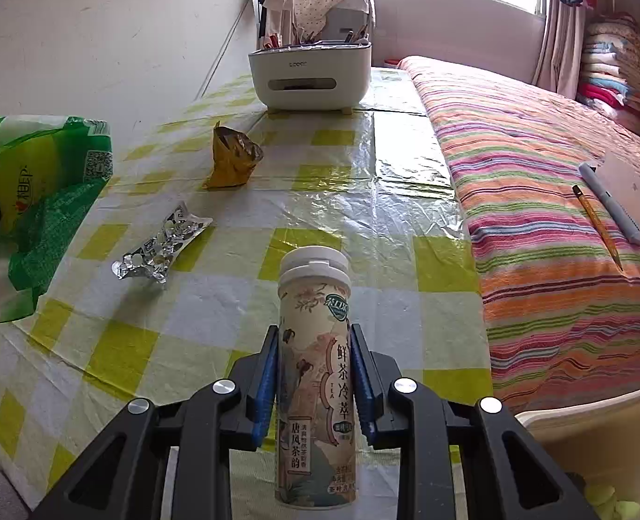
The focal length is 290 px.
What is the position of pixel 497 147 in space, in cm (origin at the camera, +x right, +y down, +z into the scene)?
(26.2, -16.6, 34.0)

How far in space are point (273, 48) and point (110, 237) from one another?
0.437 meters

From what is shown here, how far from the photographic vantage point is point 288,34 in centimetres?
128.3

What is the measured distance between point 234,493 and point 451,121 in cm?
57.0

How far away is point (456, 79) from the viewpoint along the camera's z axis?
2.278 ft

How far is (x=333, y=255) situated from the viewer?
4.77 inches

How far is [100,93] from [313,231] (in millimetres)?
743

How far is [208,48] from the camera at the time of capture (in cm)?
86.6

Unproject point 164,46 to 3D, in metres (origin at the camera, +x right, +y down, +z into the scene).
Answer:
(-0.509, -0.708, 0.642)

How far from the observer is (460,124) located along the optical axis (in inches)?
16.55

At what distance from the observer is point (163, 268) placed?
202 millimetres

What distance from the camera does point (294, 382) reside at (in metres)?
0.091

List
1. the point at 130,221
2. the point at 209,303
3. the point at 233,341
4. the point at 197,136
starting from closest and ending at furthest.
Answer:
the point at 233,341
the point at 209,303
the point at 130,221
the point at 197,136

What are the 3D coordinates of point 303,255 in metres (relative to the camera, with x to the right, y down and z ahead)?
(-0.007, -0.002, 0.119)

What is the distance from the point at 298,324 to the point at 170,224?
18.9 cm

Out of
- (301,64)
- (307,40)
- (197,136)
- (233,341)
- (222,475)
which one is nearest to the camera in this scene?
(222,475)

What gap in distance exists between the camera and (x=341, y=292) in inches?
4.50

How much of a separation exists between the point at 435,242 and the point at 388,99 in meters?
0.424

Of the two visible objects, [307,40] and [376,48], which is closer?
[307,40]

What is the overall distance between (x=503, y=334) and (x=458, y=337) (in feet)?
0.249

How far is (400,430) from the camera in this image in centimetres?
6.4

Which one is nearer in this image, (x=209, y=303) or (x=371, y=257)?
(x=209, y=303)

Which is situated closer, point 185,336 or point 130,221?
point 185,336
